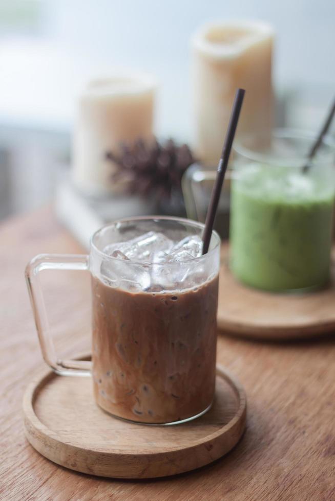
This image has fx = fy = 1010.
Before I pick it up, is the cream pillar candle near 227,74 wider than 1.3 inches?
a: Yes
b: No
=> a
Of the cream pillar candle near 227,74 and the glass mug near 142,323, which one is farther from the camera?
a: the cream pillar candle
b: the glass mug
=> a
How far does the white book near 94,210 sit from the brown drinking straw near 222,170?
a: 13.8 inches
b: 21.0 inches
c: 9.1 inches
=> a
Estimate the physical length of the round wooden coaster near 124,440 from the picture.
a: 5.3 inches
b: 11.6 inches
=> a
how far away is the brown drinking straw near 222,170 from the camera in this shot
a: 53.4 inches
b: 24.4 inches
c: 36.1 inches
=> b
